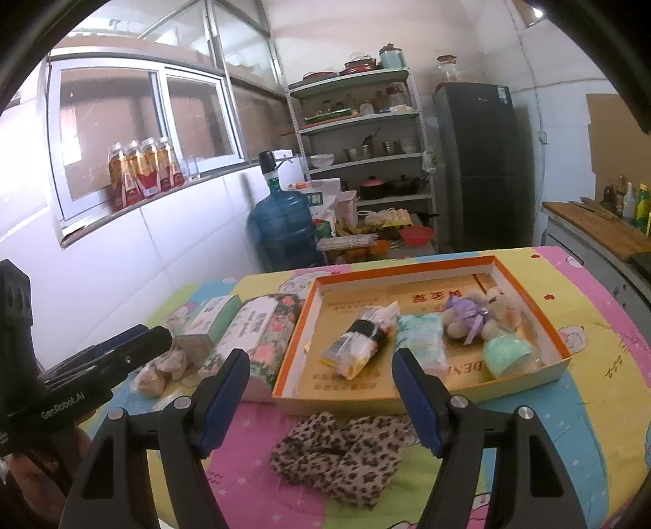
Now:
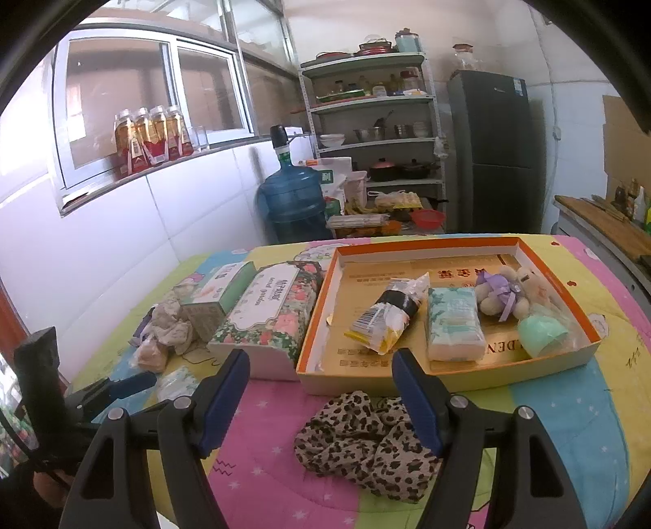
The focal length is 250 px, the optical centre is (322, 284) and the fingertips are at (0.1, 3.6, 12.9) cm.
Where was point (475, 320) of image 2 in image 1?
[438, 344]
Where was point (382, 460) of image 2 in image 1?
[342, 472]
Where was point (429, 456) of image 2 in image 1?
[385, 469]
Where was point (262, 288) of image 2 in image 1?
[245, 321]
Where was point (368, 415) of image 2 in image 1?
[331, 433]
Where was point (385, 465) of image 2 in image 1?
[344, 476]
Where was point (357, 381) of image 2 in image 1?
[327, 403]
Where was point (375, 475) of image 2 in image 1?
[336, 484]
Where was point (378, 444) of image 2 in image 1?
[341, 458]
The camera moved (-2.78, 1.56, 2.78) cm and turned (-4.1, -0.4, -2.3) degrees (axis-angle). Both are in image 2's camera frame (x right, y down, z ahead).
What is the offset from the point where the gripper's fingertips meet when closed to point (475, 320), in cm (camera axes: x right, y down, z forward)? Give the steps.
Match in image 1: (438, 344)
Lens distortion: too large to triangulate
Depth: about 19.7 cm
Right of the camera: about 14.1 cm
Down from the camera: about 3.3 cm
From the fingertips = (right, down, depth) - fingertips = (14.1, 3.3, 19.7) - (0.1, 3.6, 12.9) = (14.0, -0.3, 6.8) cm
Is that point where the fingertips would close? no
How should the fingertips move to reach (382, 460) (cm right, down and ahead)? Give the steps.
Match in image 1: (342, 472)
Lens distortion: too large to triangulate
Depth: about 12.7 cm
Right of the camera: about 3.9 cm
Down from the camera: about 11.2 cm
From the fingertips = (right, down, depth) - fingertips = (3.9, 11.2, 12.7) - (0.1, 3.6, 12.9) = (3.8, 7.6, -0.2) cm
Is that point where the fingertips would close? no
